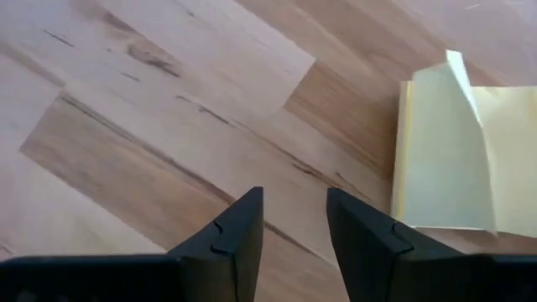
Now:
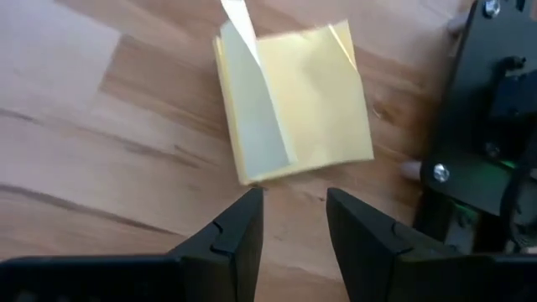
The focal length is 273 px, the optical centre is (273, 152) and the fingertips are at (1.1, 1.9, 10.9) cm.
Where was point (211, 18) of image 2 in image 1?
[398, 58]
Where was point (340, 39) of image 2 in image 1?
out of view
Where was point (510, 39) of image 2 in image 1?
out of view
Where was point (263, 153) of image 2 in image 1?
[433, 207]
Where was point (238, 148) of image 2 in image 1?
[401, 192]
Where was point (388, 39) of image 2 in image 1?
out of view
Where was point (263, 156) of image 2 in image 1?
[431, 210]
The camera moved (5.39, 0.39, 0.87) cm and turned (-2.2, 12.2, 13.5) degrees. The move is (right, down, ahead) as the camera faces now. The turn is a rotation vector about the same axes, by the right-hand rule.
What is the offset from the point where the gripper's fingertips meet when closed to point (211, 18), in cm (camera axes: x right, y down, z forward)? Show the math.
In image 1: (398, 58)
Lens distortion: small
Corrected for the turn = (398, 58) rotated by (2.2, -12.2, -13.5) degrees = (310, 33)
Shift in x = 310 - 211 = 99 px
Pixels from centre = 310 - 273 = 37 px
Depth = (focal length * move right - pixels from centre * move ahead) / shift = (273 * 5.39 - 37 * 0.87) / 99 = (1471.47 - 32.19) / 99 = 1439.28 / 99 = 14.5 cm
Right of the camera = (x - centre x) * depth / focal length = (211 - 273) * 14.5 / 273 = -3.3 cm
Down from the camera = (y - centre y) * depth / focal length = (18 - 152) * 14.5 / 273 = -7.1 cm
Offset = (right, down, depth) - fingertips = (-3.3, -7.1, 14.5) - (1.1, 1.9, 10.9) = (-4.4, -9.0, 3.6) cm
Between the fingers? no
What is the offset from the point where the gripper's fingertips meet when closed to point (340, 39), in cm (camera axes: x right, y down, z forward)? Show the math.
In image 1: out of view, so can't triangulate
Depth ≈ 14.9 cm
Right of the camera = (x - centre x) * depth / focal length = (340 - 273) * 14.9 / 273 = 3.7 cm
Down from the camera = (y - centre y) * depth / focal length = (39 - 152) * 14.9 / 273 = -6.2 cm
Offset = (right, down, depth) - fingertips = (3.7, -6.2, 14.9) - (1.1, 1.9, 10.9) = (2.6, -8.1, 4.0) cm
Between the fingers? no
